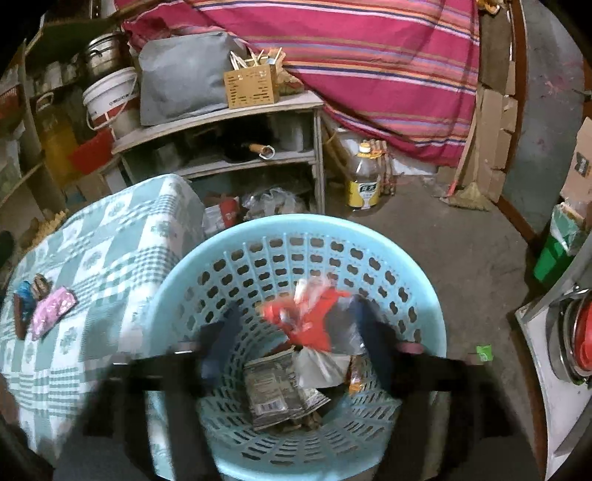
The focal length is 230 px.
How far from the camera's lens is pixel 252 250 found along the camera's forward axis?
25.8cm

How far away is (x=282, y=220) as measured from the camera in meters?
0.249

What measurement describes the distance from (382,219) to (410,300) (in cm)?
90.7

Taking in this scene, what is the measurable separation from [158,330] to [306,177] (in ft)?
2.984

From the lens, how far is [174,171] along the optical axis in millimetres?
805

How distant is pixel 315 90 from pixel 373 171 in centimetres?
45.1

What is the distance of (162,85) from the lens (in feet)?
1.848

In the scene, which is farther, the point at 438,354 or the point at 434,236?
the point at 434,236

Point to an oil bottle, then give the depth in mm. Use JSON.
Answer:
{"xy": [364, 178], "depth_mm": 951}

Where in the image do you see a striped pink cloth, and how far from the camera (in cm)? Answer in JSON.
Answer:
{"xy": [370, 56], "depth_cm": 70.8}

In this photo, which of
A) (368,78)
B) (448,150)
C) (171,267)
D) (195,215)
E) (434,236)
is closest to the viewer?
(171,267)

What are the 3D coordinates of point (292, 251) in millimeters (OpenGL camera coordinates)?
(-6, -10, -272)

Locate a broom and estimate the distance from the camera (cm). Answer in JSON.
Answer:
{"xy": [466, 192], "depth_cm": 104.4}

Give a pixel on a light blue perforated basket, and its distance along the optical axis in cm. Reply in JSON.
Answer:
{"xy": [426, 315], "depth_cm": 16.3}

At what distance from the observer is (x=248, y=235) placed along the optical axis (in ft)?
0.808

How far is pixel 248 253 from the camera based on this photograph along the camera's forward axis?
0.845 ft

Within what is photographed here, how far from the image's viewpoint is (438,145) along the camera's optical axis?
3.399ft

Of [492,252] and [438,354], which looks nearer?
[438,354]

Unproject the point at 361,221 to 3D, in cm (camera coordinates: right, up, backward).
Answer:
(30.0, 10.1, -103.1)

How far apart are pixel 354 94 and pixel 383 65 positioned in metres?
0.212

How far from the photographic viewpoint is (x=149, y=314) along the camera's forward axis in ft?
0.539
